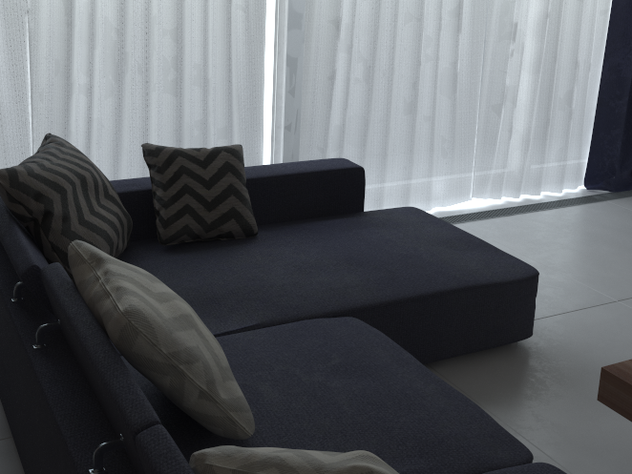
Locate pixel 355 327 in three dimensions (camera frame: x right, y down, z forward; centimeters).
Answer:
(12, 27, 266)

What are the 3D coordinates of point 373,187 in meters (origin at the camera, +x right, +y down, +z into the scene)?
(0.30, -0.26, 4.47)

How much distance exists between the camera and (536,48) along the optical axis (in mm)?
4702

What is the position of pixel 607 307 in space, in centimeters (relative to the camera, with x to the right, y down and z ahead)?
(120, 28, 364)

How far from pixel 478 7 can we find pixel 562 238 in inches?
50.5

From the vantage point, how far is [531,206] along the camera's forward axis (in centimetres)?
489

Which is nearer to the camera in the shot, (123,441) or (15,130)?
(123,441)

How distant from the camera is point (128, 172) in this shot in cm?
384

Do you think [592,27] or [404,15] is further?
[592,27]

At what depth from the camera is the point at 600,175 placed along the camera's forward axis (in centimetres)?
530

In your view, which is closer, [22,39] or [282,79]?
[22,39]

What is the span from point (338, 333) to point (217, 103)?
1718 mm

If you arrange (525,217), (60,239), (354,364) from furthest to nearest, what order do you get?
1. (525,217)
2. (60,239)
3. (354,364)

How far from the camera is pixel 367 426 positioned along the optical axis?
2113 millimetres

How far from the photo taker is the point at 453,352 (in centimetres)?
306

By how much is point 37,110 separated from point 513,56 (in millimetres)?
2608

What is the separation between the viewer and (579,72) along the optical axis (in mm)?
4973

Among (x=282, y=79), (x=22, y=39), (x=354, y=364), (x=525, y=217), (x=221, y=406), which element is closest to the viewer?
(x=221, y=406)

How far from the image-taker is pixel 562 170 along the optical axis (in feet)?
16.7

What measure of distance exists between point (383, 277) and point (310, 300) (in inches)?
13.1

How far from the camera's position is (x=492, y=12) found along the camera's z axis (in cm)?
448

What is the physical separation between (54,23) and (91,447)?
2.26 metres

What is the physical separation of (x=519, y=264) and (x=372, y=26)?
1521mm
